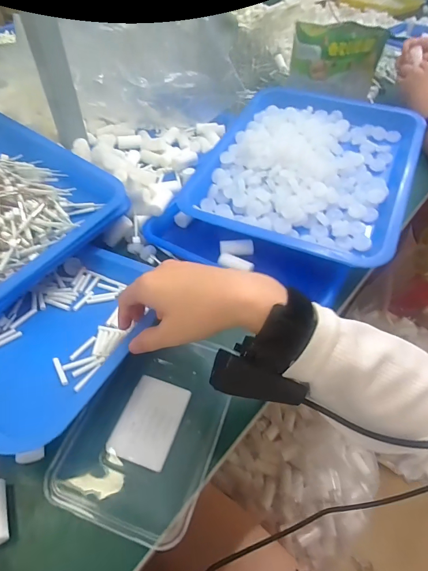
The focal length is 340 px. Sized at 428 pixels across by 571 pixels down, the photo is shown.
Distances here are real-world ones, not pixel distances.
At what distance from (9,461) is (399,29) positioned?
1.436 meters

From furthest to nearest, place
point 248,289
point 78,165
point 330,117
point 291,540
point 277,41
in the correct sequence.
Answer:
point 277,41 > point 291,540 > point 330,117 > point 78,165 > point 248,289

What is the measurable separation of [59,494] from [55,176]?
0.354m

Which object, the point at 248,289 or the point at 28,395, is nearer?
the point at 248,289

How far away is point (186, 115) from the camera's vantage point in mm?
634

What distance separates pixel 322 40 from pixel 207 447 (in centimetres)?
61.3

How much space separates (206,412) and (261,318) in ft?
0.402

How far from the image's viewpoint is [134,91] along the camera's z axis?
591mm

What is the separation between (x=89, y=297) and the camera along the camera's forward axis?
15.05 inches

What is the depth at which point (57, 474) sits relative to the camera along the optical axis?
275 millimetres

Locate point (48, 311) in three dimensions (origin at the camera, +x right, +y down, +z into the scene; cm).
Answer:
(-17.6, 2.7, 36.4)

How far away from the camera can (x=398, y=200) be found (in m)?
0.414

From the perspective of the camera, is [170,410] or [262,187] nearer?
[170,410]

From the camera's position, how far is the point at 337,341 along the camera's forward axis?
0.231 metres

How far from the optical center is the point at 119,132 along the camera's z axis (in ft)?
1.987

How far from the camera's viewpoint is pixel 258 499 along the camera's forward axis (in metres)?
0.602

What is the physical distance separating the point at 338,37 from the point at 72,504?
699 millimetres

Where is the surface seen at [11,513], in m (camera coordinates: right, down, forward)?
(-0.152, 0.171, 0.258)

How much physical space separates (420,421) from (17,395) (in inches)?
12.31

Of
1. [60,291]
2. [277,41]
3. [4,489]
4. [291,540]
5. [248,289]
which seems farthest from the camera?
[277,41]

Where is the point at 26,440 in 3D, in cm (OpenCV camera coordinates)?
(-14.0, 11.6, 25.6)

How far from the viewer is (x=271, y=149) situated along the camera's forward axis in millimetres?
475

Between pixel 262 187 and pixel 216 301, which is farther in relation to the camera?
pixel 262 187
